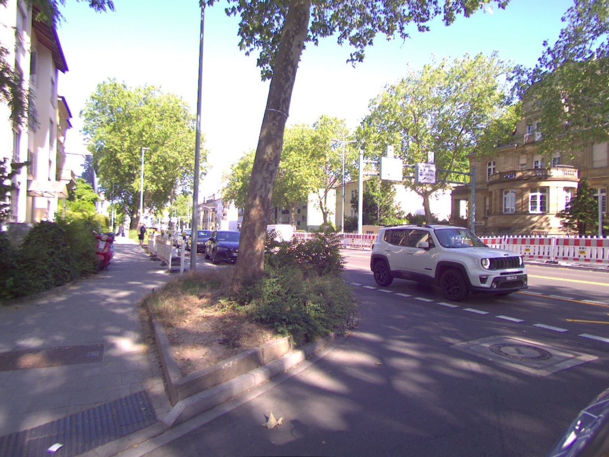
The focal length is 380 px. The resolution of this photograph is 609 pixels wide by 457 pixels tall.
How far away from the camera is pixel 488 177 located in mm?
44963

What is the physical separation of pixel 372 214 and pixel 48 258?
49.1m

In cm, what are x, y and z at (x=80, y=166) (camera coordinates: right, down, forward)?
(-3456, -909, 5676)

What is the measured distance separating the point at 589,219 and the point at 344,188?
44907 millimetres

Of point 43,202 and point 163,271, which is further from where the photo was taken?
point 43,202

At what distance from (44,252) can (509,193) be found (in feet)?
131

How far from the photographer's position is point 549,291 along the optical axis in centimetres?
949

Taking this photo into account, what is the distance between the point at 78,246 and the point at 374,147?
103 feet

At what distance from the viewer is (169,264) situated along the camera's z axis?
1432 cm

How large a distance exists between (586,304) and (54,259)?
1092 centimetres

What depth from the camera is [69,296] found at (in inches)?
282

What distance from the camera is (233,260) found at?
16.1 m

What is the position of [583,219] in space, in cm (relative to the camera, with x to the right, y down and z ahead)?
(2215, -66, 3089)

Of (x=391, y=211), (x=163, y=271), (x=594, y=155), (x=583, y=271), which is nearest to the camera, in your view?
(x=163, y=271)

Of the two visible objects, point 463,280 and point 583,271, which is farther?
point 583,271

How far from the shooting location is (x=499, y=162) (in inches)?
1718

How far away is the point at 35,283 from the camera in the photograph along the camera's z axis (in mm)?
6873

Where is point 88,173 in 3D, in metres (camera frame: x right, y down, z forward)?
(-33.55, -8.27, 57.46)

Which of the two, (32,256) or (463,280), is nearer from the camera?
(32,256)

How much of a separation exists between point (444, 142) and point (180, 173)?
32984 millimetres

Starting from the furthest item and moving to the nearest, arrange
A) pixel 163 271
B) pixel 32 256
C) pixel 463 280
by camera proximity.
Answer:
pixel 163 271 → pixel 463 280 → pixel 32 256

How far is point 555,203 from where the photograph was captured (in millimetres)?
35229

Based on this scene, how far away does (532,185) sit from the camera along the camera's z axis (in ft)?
118
